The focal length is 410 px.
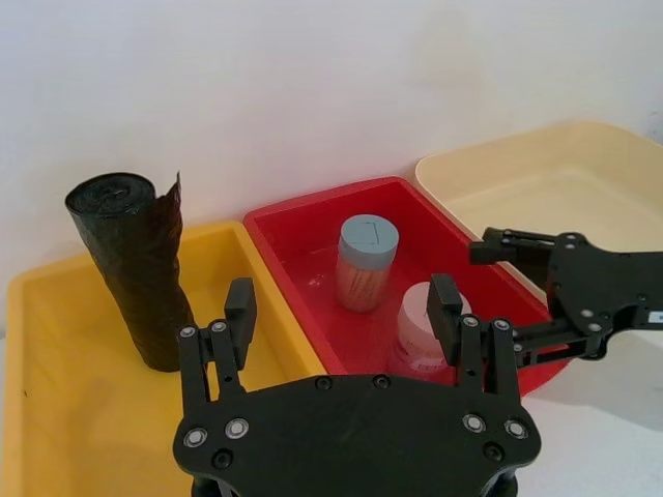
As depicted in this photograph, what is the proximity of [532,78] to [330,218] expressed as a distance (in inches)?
11.35

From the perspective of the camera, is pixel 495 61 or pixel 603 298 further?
pixel 495 61

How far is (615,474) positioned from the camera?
0.973 ft

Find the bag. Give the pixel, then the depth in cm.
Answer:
[135, 269], 24.9 cm

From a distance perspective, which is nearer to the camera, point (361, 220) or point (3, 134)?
point (3, 134)

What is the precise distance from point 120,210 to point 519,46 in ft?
1.38

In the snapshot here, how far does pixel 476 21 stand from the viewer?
1.249ft

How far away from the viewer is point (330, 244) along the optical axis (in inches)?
17.71

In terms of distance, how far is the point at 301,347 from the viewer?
0.28 metres

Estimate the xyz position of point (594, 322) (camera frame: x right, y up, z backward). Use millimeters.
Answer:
(131, -35, -203)

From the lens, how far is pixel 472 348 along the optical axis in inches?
5.44

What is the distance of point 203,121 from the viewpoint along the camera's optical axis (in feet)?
1.05

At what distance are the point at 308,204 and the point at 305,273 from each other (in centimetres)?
7.3

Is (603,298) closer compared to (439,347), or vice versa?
(603,298)

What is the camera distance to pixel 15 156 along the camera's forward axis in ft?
0.91

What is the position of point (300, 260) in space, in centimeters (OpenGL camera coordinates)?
(-3.3, -0.8, -43.5)

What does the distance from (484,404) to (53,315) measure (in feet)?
1.14

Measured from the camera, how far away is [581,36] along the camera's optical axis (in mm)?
460
